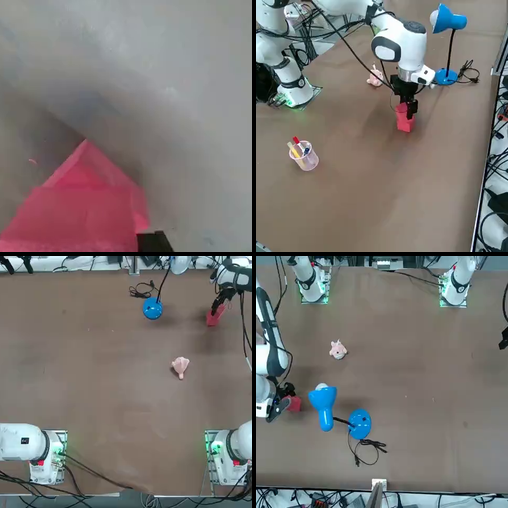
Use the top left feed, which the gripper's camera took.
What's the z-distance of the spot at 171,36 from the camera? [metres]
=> 0.23 metres, roughly.
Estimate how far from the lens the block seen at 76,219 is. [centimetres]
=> 13 centimetres from the camera.
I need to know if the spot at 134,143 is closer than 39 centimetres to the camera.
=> Yes
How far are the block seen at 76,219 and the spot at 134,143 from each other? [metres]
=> The distance is about 0.12 metres.
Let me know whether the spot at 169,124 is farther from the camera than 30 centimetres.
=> No
